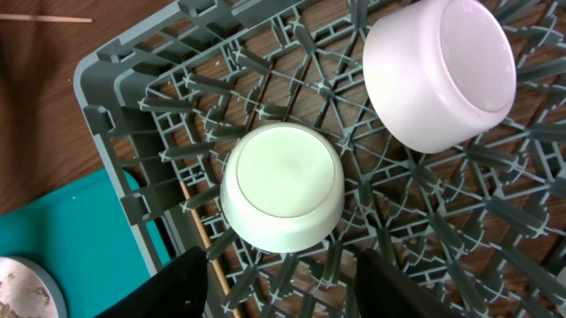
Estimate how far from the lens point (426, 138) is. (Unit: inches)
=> Depth: 8.0 in.
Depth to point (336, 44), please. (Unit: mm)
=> It's roughly 298 mm from the lens.
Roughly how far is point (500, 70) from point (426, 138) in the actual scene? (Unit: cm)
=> I get 6.8 cm.
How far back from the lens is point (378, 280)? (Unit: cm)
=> It's about 7.4 cm away.
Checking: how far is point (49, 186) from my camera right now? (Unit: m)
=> It's about 0.435 m away.
